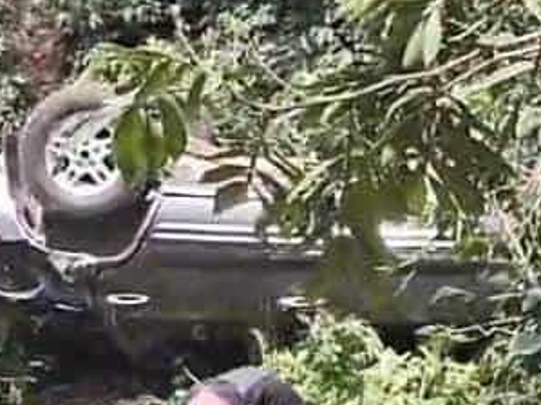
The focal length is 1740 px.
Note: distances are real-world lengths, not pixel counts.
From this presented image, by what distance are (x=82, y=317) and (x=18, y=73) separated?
289cm

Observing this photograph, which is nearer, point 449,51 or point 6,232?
point 449,51

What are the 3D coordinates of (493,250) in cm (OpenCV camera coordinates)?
(58, 13, 454)

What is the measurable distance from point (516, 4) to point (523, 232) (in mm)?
1142

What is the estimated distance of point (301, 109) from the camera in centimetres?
311

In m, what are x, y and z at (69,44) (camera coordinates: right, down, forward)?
(-1.02, -0.81, 8.91)

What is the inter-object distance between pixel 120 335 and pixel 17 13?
3.63 metres

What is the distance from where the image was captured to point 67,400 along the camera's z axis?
6171 mm

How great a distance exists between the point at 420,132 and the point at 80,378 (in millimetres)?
3432

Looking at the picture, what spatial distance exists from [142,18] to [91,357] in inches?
106

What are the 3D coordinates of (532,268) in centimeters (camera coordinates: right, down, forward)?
(65, 16, 430)

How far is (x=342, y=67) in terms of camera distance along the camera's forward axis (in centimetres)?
319

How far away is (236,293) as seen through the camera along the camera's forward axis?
5.71 meters

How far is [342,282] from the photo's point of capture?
3.46 meters

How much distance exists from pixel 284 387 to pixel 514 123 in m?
0.79

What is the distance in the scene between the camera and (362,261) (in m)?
3.29

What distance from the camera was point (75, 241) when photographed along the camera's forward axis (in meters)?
5.79

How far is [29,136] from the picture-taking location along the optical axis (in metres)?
5.84

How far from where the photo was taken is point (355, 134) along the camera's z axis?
312cm
